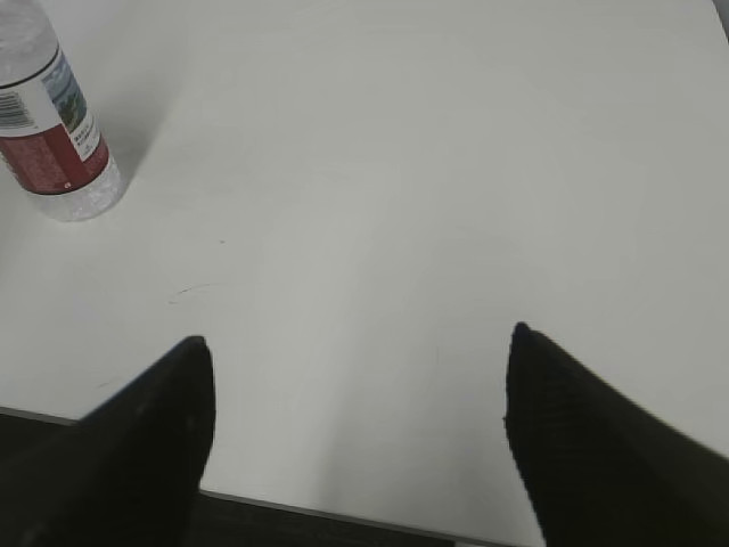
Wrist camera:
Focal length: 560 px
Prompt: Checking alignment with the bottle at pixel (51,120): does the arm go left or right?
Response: Left, I think.

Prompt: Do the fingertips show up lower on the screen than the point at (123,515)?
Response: No.

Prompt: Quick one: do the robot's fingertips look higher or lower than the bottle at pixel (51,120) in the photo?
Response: In the photo, the robot's fingertips appear lower than the bottle at pixel (51,120).

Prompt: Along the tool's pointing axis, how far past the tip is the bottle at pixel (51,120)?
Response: Still 253 mm.

